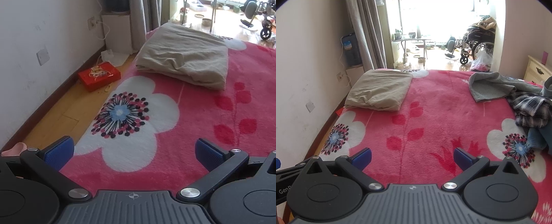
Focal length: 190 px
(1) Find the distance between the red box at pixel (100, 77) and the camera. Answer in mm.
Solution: 1250 mm.
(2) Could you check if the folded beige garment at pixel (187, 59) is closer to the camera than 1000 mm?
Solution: Yes.
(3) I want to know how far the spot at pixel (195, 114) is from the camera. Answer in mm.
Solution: 362 mm.
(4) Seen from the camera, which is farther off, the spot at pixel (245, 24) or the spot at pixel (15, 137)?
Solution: The spot at pixel (245, 24).
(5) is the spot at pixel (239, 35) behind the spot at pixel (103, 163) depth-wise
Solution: Yes.
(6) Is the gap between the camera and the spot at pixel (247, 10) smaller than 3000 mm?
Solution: Yes.
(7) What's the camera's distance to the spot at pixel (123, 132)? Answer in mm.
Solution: 348 mm.
